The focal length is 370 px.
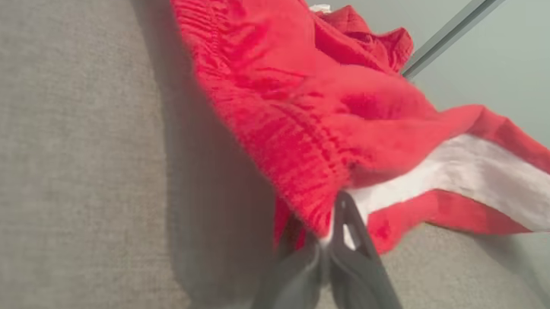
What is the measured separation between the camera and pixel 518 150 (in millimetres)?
188

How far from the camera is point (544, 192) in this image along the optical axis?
0.187 m

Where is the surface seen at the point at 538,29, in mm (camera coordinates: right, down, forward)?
(535, -257, 699)

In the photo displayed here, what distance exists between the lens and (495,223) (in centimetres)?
20.8

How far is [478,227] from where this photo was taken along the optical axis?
0.691 feet

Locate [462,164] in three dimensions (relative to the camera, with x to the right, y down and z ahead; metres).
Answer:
(0.100, 0.005, 0.191)

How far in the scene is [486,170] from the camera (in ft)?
0.630

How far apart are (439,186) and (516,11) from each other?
0.663 meters

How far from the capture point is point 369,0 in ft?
1.972

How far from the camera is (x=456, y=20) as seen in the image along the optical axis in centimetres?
66.3

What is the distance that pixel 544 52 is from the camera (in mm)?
751

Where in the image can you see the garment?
(297, 91)
